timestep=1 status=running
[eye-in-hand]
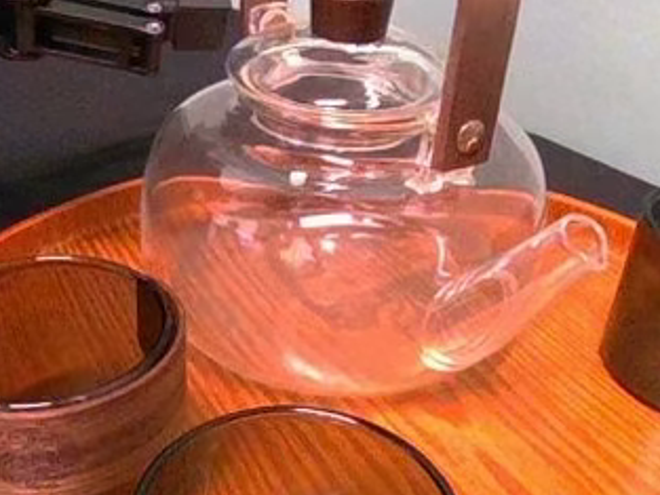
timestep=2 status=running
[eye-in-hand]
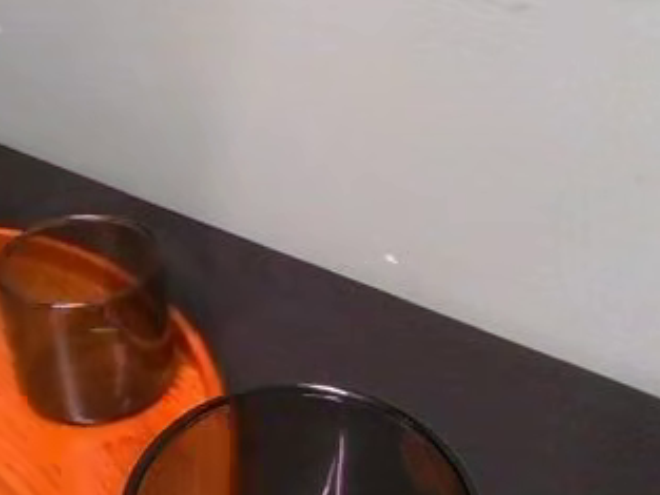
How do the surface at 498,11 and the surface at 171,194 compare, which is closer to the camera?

Looks like the surface at 498,11.

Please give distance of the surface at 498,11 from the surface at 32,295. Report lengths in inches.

Around 8.5 in.

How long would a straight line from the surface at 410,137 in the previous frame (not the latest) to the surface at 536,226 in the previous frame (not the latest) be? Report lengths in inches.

Estimated: 2.4 in.

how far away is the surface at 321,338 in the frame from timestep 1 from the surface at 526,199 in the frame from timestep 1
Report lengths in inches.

Looks like 3.2 in.

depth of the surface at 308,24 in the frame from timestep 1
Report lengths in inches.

It's roughly 11.2 in from the lens.

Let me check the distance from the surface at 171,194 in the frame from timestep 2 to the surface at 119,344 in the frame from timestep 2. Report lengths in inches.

I get 8.0 in.

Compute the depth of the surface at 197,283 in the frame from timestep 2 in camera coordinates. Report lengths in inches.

16.6 in.

